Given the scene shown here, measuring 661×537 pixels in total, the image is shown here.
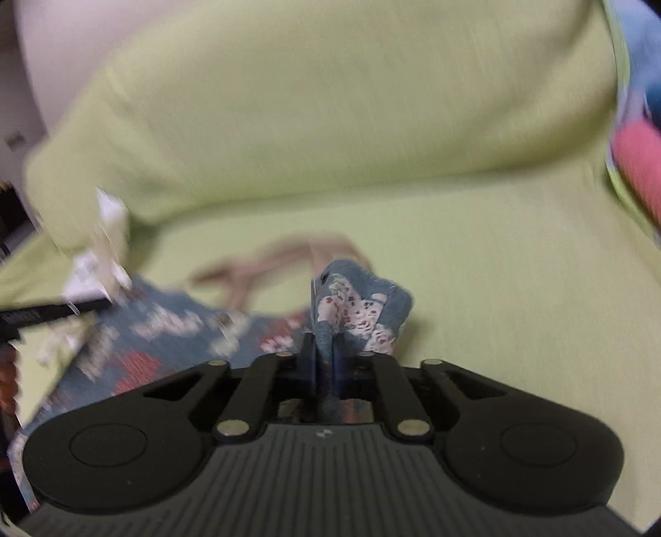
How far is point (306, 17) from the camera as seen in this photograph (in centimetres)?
28.1

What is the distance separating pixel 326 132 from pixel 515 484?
1.357ft

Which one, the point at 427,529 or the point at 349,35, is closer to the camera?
the point at 427,529

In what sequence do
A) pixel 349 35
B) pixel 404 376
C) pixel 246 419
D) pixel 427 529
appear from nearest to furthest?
pixel 427 529 → pixel 246 419 → pixel 404 376 → pixel 349 35

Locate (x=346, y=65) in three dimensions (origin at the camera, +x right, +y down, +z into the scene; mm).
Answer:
(20, -254, 318)

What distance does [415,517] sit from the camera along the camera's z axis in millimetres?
34

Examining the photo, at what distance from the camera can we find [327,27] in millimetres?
287

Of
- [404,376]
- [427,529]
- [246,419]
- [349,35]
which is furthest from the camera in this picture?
[349,35]

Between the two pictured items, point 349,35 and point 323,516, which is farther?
point 349,35

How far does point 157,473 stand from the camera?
39 mm

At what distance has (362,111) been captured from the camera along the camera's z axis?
0.354 metres

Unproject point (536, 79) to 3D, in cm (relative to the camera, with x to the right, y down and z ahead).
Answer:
(26.3, -24.7, 27.3)

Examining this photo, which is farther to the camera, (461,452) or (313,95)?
(313,95)

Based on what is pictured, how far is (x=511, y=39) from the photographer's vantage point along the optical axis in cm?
24.5

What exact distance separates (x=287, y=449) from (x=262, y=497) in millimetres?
13

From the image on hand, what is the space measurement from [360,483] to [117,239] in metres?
0.559

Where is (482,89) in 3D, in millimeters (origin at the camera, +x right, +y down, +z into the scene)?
(187, -226, 299)

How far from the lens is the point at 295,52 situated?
0.316m

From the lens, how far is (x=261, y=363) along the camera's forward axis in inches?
3.57

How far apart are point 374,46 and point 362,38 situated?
0.057 feet

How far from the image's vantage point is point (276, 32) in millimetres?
300

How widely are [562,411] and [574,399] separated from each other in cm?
19.4
